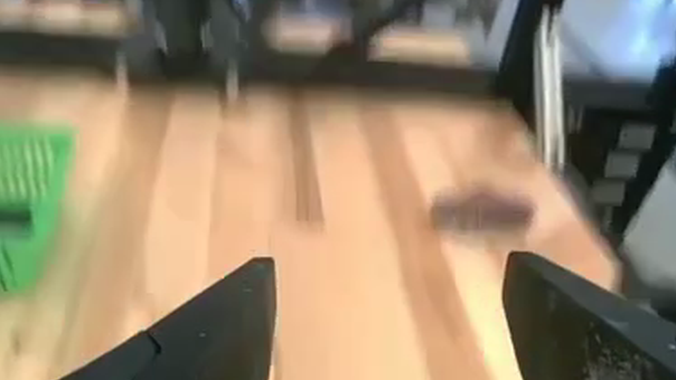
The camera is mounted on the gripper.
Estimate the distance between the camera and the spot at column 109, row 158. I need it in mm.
483
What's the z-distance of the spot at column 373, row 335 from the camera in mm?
378
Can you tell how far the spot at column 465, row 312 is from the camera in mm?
405
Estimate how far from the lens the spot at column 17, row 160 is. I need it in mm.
411
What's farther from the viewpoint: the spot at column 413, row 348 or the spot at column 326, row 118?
spot at column 326, row 118
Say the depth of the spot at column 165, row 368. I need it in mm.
65
